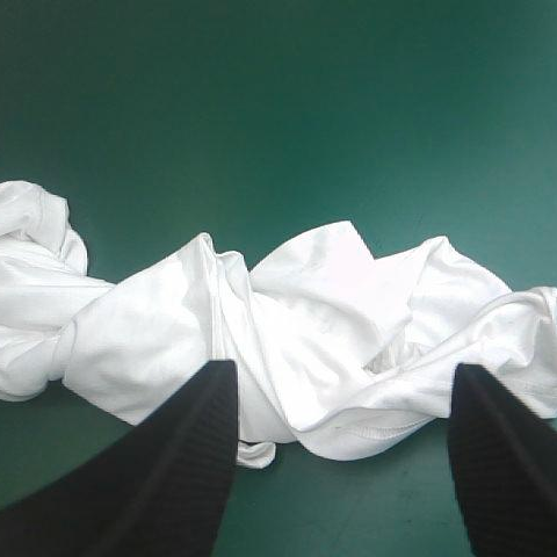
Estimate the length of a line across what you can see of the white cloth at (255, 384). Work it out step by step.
Actual size ≈ 13.2 cm
Opposite edges: (245, 464), (272, 253)
Size in the image = √((272 - 245)² + (464 - 253)²) = 213 px
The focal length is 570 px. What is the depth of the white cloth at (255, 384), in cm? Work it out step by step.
Depth = focal length × actual size / size in the image = 570 × 13.2 / 213 = 35.3 cm
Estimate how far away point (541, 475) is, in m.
0.078
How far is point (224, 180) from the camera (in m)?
0.458
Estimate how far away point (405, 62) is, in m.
0.481
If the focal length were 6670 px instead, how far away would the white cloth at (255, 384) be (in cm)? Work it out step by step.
Depth = focal length × actual size / size in the image = 6670 × 13.2 / 213 = 413.4 cm
